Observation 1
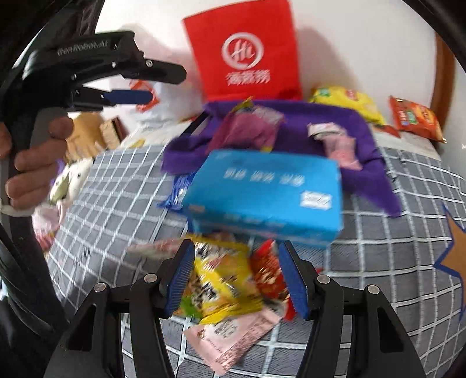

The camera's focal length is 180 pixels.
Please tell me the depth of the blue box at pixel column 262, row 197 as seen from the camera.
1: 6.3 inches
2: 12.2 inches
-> 1
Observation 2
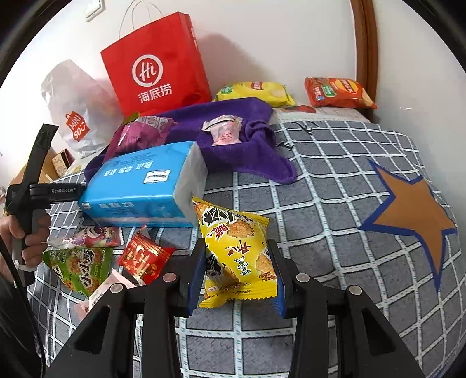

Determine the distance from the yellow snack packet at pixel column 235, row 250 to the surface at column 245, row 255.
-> 0.3 inches
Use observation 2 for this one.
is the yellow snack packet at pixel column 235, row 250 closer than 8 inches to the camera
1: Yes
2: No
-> 1
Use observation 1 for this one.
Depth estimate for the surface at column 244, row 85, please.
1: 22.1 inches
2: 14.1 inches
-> 2
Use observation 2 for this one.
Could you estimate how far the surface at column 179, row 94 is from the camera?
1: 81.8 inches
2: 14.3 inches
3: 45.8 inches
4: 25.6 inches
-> 2
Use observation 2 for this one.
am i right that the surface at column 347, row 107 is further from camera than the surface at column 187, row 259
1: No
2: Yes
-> 2
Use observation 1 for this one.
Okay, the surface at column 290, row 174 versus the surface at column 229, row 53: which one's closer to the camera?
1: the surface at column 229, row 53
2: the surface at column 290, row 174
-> 2
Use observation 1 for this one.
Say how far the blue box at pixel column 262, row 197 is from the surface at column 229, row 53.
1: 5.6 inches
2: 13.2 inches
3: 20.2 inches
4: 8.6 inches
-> 2
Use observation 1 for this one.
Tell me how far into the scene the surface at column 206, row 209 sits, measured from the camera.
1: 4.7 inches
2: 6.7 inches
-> 2
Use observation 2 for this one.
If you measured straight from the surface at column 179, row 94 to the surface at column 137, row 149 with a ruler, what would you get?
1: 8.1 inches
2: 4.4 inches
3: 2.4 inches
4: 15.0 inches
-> 1
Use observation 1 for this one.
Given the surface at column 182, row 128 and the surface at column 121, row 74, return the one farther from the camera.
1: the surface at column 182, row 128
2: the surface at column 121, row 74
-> 1
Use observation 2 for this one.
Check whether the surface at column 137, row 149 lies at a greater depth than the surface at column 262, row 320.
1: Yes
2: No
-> 1
